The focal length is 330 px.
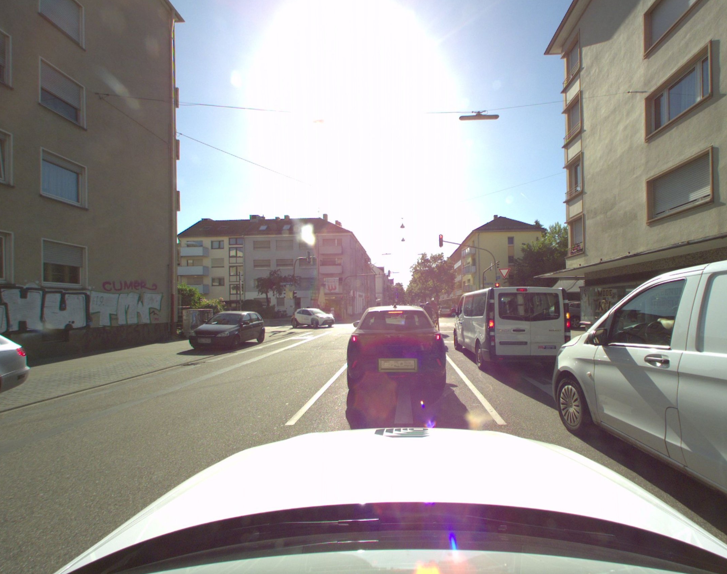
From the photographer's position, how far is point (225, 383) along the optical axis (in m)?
7.05

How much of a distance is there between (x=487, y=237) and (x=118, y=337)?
1728 inches

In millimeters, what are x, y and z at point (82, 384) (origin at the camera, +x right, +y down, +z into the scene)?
(-5971, 2097, 7629)

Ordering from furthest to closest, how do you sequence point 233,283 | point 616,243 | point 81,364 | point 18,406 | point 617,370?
1. point 233,283
2. point 616,243
3. point 81,364
4. point 18,406
5. point 617,370

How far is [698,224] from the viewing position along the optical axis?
8.23 meters

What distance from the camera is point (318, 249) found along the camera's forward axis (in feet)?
163

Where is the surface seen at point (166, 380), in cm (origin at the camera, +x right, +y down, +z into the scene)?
(-440, 210, 783)

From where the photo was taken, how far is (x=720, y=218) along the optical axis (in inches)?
299

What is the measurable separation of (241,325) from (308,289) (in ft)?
118

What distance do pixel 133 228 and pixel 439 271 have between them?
44.4 metres

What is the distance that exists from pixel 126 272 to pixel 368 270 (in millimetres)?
60017

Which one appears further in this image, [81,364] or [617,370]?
[81,364]

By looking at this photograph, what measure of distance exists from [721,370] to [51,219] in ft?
50.8

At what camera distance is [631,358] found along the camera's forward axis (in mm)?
2649

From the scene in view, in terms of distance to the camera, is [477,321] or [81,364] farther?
[81,364]

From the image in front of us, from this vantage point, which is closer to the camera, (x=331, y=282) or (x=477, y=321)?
(x=477, y=321)

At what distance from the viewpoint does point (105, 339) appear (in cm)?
1305

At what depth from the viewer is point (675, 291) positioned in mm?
2274

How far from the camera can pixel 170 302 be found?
53.8 feet

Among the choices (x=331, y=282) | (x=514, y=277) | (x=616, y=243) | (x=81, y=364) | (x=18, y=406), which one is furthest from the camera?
(x=331, y=282)

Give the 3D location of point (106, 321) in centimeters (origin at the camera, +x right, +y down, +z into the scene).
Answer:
(-933, 128, 1305)

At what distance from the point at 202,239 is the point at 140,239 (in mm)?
40363

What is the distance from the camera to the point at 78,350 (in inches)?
475
